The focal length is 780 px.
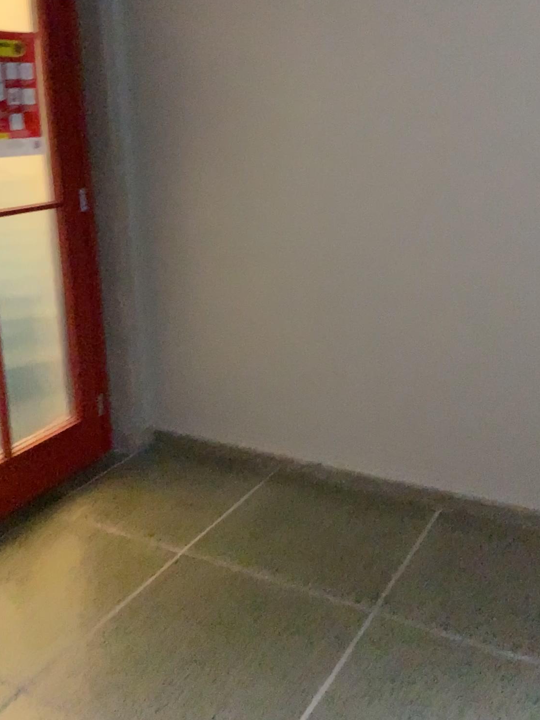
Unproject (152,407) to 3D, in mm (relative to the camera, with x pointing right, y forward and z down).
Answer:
(-525, 3491, 215)

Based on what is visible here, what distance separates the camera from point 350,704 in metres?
1.97

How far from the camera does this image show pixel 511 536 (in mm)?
2670

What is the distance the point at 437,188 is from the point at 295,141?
1.81 feet

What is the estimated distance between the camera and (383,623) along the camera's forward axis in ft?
7.35

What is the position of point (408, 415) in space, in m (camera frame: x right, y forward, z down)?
(0.51, 2.90, 0.20)

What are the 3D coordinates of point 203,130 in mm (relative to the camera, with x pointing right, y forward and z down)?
(-255, 2960, -888)

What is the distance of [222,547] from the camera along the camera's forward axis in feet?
8.70

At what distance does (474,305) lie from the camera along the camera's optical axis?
2.65 metres

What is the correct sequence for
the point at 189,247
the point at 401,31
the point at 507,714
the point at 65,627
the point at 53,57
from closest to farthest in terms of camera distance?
the point at 507,714 < the point at 65,627 < the point at 401,31 < the point at 53,57 < the point at 189,247

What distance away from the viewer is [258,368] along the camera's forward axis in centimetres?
315

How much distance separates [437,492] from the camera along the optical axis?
9.60 feet

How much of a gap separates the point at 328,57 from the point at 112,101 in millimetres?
914

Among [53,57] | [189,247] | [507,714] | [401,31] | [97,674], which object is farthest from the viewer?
[189,247]

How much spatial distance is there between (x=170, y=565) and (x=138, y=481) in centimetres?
65

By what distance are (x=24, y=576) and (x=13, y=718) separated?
61 cm

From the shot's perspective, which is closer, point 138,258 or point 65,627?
point 65,627

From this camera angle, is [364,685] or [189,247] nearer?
[364,685]

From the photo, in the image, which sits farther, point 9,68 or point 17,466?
point 17,466

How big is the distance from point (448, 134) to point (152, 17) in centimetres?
126

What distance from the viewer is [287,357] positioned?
10.1 ft

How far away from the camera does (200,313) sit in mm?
3217

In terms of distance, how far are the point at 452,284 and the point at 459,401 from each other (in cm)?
42
